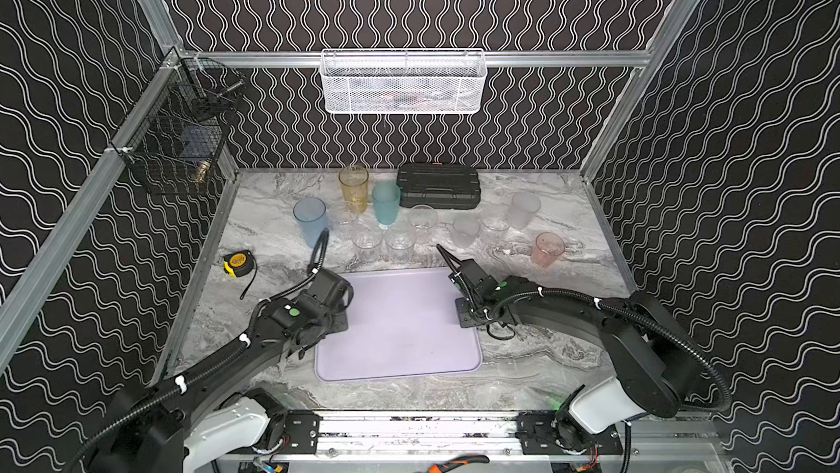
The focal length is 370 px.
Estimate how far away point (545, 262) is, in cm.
100.3
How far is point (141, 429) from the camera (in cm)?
46.1
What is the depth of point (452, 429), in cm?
77.3
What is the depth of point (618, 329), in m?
0.46
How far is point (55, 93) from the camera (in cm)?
60.4
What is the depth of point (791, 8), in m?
0.61
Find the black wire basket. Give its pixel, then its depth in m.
(174, 138), 0.952 m
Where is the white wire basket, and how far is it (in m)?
(391, 81), 0.615 m
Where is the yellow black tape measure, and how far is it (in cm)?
(237, 263), 97.5 cm
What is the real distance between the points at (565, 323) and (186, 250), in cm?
94.0
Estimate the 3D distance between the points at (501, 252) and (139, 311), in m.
0.89
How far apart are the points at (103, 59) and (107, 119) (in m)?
0.11
